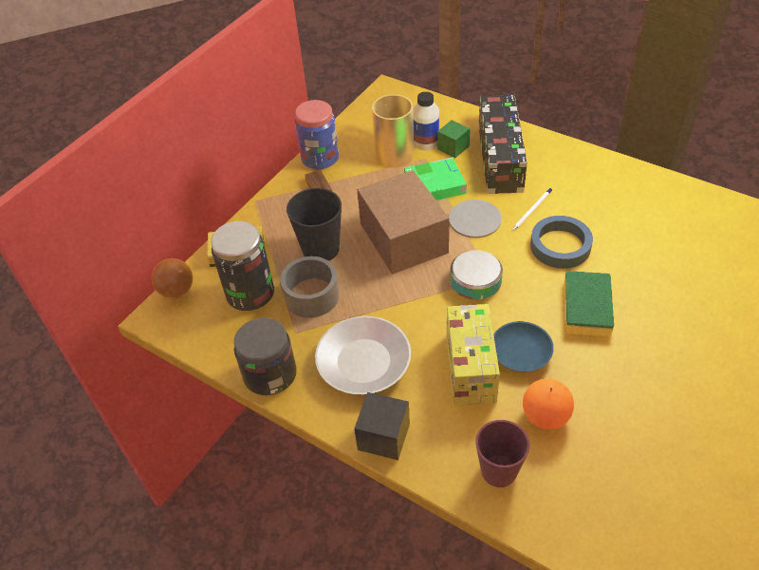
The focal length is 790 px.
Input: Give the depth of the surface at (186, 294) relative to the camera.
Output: ~4.3 feet
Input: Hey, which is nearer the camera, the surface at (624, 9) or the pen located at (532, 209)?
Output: the pen located at (532, 209)
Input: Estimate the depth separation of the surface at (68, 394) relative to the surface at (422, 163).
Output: ~2.8 feet
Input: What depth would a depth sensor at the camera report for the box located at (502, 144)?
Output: ~4.6 feet
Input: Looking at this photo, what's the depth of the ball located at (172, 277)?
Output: ~4.2 feet
